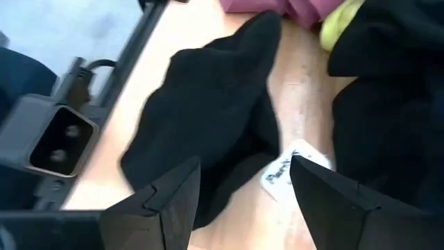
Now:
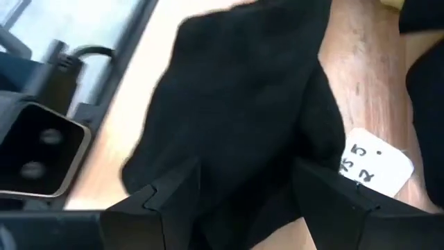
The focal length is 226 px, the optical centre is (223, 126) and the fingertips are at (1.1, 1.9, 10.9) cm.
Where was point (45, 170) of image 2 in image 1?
[66, 156]
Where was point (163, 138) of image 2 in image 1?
[155, 136]
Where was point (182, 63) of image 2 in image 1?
[173, 83]
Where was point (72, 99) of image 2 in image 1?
[86, 102]
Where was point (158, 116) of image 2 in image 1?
[150, 120]
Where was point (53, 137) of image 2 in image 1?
[74, 132]
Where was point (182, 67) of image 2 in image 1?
[172, 85]
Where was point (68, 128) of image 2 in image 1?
[84, 125]
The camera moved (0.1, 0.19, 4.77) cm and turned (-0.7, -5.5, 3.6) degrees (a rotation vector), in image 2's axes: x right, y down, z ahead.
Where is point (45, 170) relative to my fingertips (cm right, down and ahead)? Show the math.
In image 1: (66, 156)
Lens distortion: small
Without the rotation = (66, 156) rotated by (0.7, 5.5, -3.6) degrees = (98, 160)
Disparity in x = 98 - 45 = 53 px
Pixels from centre = 98 - 223 = -125 px
Depth = (focal length × move right - pixels from centre × move ahead) / disparity = (226 × 0.1 - (-125) × 4.77) / 53 = (22.6 - (-596.25)) / 53 = 618.85 / 53 = 11.7 cm
Right of the camera ≈ -9.4 cm
Down from the camera ≈ 2.3 cm
From the fingertips = (right, down, depth) - fingertips = (-9.4, 2.3, 11.7) - (1.1, 1.9, 10.9) = (-10.5, 0.4, 0.8) cm
If I closed now, would that point be between the fingertips? no
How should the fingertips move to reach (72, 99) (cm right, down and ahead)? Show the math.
In image 1: (86, 102)
Lens distortion: small
Without the rotation = (86, 102) rotated by (0.7, 5.5, -3.6) degrees = (113, 108)
Disparity in x = 113 - 72 = 41 px
Pixels from centre = 113 - 223 = -110 px
Depth = (focal length × move right - pixels from centre × move ahead) / disparity = (226 × 0.1 - (-110) × 4.77) / 41 = (22.6 - (-524.7)) / 41 = 547.3 / 41 = 13.3 cm
Right of the camera = (x - centre x) × depth / focal length = (72 - 223) × 13.3 / 226 = -8.9 cm
Down from the camera = (y - centre y) × depth / focal length = (99 - 126) × 13.3 / 226 = -1.6 cm
From the fingertips = (right, down, depth) - fingertips = (-8.9, -1.6, 13.3) - (1.1, 1.9, 10.9) = (-10.0, -3.5, 2.4) cm
If I closed now, would that point be between the fingertips? no
